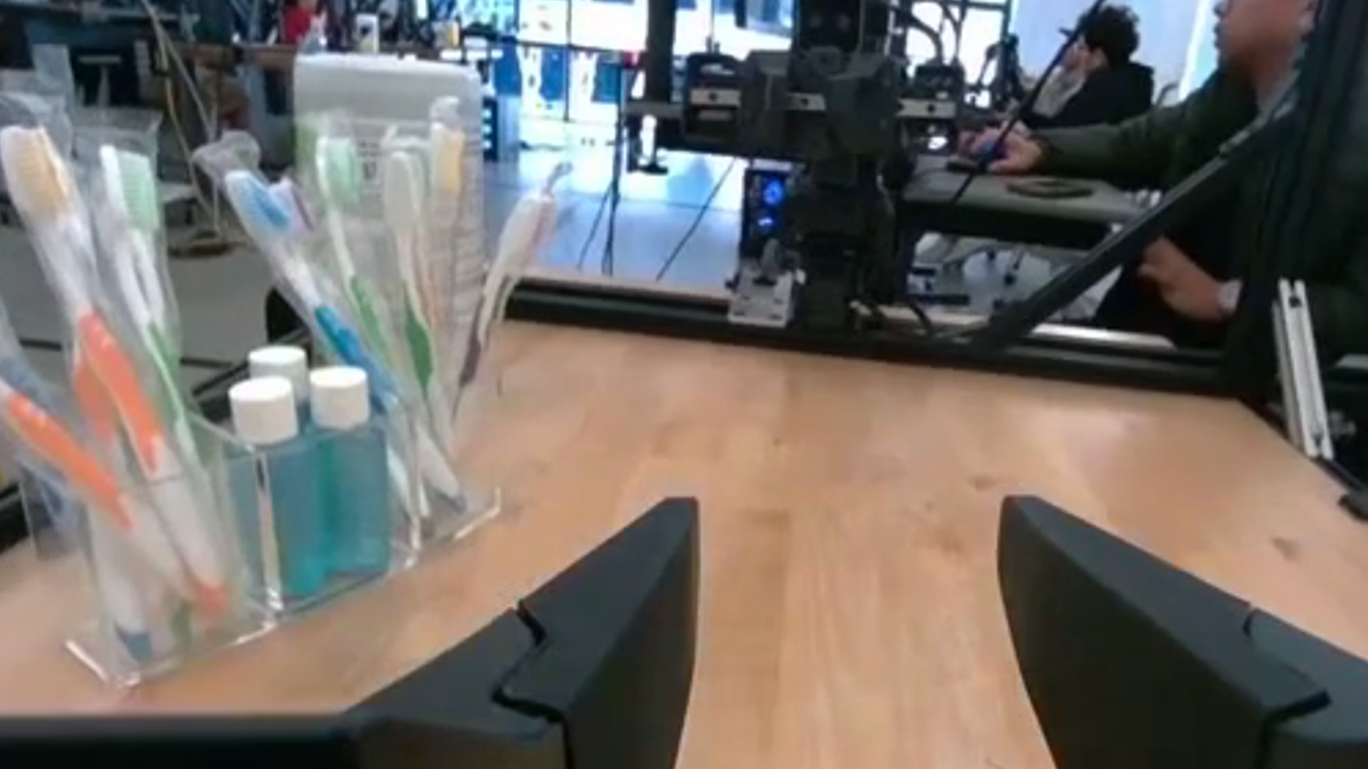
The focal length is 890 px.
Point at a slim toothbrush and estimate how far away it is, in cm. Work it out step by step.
Location: (37, 174)
Edge pixels: (8, 130), (210, 611)
Apparent span = √((210 − 8)² + (611 − 130)²) = 522 px
Physical span ≈ 18.2 cm
Depth = focal length × physical span ÷ apparent span = 890 × 18.2 ÷ 522 = 31.0 cm
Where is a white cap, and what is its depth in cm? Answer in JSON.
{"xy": [265, 407], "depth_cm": 34.2}
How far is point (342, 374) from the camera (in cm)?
37.5
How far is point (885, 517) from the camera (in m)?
0.495
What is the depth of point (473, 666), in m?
0.065
